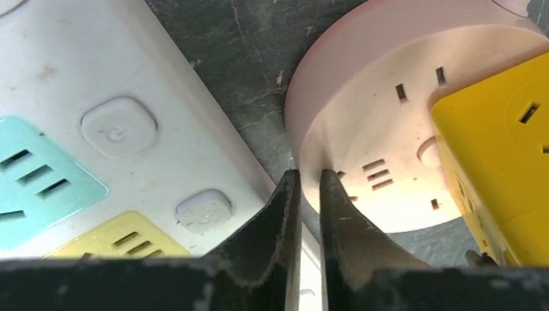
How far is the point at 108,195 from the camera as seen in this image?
122mm

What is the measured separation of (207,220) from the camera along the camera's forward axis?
141 millimetres

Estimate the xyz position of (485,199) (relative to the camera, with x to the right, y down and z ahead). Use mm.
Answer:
(55, 12, 107)

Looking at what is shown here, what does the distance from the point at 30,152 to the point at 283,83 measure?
0.263 feet

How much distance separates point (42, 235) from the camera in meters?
0.12

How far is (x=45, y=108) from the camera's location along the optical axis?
3.90 inches

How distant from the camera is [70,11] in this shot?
87 mm

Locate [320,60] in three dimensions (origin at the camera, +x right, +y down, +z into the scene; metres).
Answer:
(0.015, -0.031, 0.135)

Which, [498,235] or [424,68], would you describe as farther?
[424,68]

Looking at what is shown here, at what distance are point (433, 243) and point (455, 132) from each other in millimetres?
173

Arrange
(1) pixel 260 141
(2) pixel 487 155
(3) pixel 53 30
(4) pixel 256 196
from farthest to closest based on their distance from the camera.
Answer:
(1) pixel 260 141
(4) pixel 256 196
(2) pixel 487 155
(3) pixel 53 30

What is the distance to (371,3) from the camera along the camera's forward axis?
133 mm

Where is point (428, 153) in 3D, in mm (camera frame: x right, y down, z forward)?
(56, -1, 149)

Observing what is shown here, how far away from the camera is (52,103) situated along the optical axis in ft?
0.32

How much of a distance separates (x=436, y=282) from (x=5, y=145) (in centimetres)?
10.2

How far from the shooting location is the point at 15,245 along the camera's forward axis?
0.12 meters

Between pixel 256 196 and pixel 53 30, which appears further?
pixel 256 196

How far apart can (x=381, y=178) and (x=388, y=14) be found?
2.30 inches

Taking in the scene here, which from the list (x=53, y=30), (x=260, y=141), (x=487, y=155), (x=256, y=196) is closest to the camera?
(x=53, y=30)

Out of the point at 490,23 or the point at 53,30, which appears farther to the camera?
the point at 490,23

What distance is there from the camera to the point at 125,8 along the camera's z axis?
9.0 cm

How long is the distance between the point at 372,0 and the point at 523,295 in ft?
0.40
